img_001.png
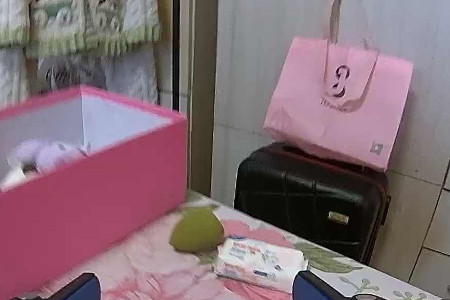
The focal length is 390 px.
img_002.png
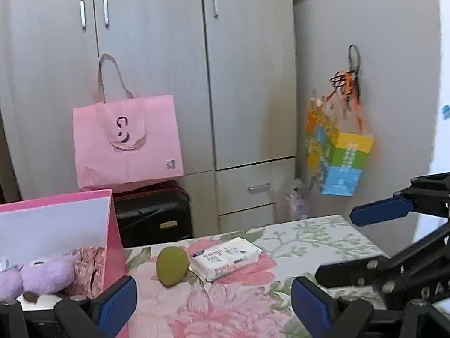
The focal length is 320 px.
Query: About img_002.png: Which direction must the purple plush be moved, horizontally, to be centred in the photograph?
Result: right
